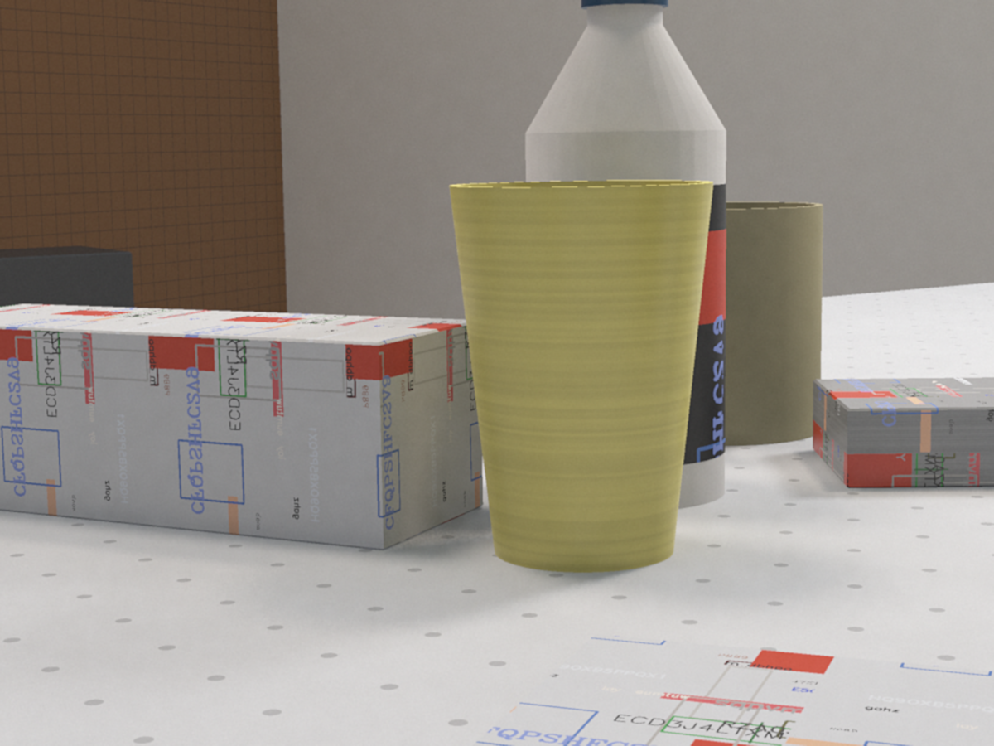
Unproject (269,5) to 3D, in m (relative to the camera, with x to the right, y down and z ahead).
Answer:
(-0.658, -1.064, 4.873)

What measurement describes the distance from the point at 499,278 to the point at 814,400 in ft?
0.762

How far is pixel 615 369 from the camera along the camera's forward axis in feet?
1.559

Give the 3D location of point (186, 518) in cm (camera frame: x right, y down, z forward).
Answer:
(-10.1, 4.7, 54.9)

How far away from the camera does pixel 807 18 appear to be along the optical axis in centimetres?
410.6

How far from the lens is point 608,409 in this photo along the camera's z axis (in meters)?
0.478

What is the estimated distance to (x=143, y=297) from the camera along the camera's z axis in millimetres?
4484

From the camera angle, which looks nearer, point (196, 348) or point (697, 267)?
point (697, 267)

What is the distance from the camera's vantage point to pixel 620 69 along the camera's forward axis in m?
0.561

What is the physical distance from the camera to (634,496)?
1.596 ft

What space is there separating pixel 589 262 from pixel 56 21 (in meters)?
3.946

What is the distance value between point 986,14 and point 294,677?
12.450 ft

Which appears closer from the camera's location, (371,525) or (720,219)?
(371,525)

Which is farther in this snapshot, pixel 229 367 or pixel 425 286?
pixel 425 286

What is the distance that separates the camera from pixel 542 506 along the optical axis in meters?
0.487

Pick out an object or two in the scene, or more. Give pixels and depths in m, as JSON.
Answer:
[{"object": "cup", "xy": [582, 361], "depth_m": 0.474}]

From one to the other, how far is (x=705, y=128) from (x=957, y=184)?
357.7 cm

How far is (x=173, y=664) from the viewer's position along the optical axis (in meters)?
0.408
